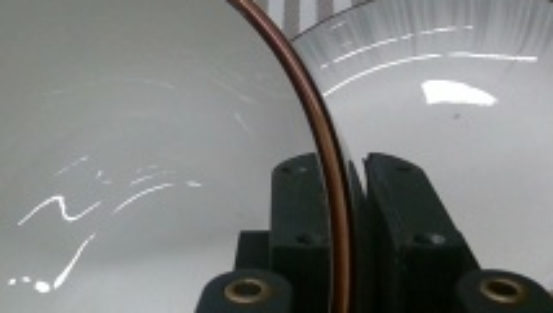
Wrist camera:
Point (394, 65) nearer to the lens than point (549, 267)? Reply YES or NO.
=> NO
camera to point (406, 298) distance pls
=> 2.9 inches
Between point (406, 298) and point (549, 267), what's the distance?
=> 5.6 inches
